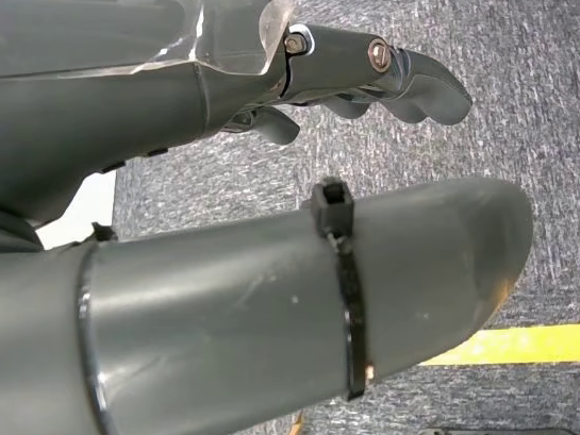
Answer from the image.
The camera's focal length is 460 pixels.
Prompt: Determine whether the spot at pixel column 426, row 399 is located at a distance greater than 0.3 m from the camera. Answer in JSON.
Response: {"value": true}

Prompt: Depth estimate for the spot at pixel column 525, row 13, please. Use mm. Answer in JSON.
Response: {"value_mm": 588}

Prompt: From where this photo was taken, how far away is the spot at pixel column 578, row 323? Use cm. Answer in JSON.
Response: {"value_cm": 48.4}

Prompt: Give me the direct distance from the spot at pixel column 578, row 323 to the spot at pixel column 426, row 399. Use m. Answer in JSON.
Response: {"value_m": 0.214}

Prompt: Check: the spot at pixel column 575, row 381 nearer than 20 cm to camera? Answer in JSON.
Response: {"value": false}

